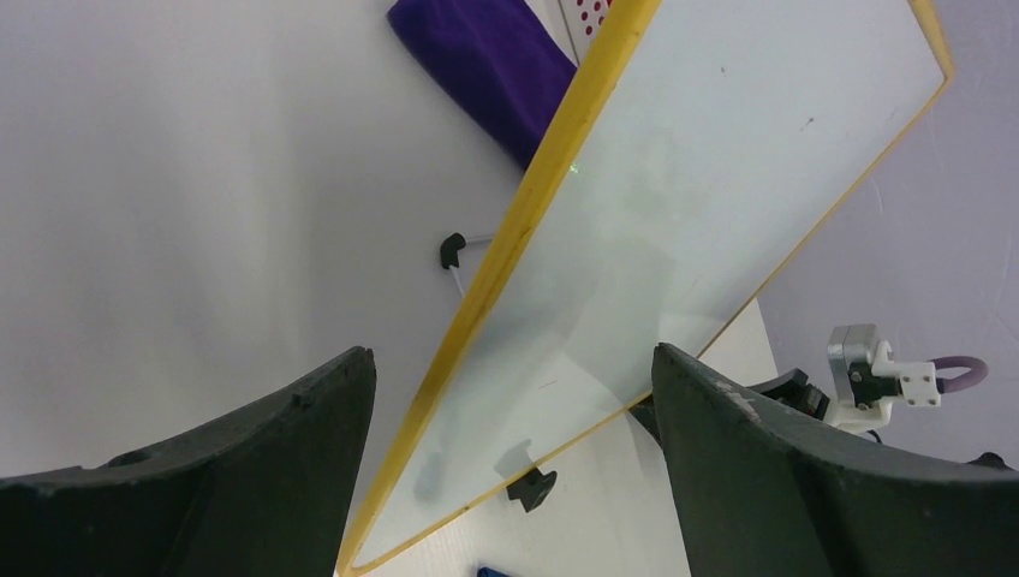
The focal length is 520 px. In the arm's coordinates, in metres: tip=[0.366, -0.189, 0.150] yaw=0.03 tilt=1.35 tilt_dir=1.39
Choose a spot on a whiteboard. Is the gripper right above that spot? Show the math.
Whiteboard: pixel (769, 93)
Where the gripper would land: (511, 354)
Gap right in the picture ~ 0.034 m
Gap up in the picture ~ 0.068 m
Picture right, in the arm's axes = (cos(yaw), sin(yaw)) = (cos(0.03), sin(0.03)) = (1.000, 0.030)
Picture up, in the arm's axes = (-sin(yaw), cos(yaw)) = (-0.030, 1.000)
Move = gap right * picture right + gap up * picture up = 0.034 * (1.000, 0.030) + 0.068 * (-0.030, 1.000) = (0.032, 0.069) m
New position = tip + move = (0.366, -0.189) + (0.032, 0.069) = (0.398, -0.120) m
Length of the move = sqrt(0.032**2 + 0.069**2) = 0.076 m
Lined up (within 0.02 m)? 0.076 >= 0.02, so no
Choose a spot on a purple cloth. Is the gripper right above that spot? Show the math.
Purple cloth: pixel (478, 42)
Where the gripper would land: (511, 354)
Gap right in the picture ~ 0.070 m, after correcting for the viewing angle (in raw pixels, the point is left of the landing spot)
Gap up in the picture ~ 0.255 m
Picture right, in the arm's axes = (cos(yaw), sin(yaw)) = (cos(0.03), sin(0.03)) = (1.000, 0.030)
Picture up, in the arm's axes = (-sin(yaw), cos(yaw)) = (-0.030, 1.000)
Move = gap right * picture right + gap up * picture up = 0.070 * (1.000, 0.030) + 0.255 * (-0.030, 1.000) = (0.062, 0.257) m
New position = tip + move = (0.366, -0.189) + (0.062, 0.257) = (0.428, 0.068) m
Length of the move = sqrt(0.062**2 + 0.257**2) = 0.264 m
Lined up (within 0.02 m)? 0.264 >= 0.02, so no
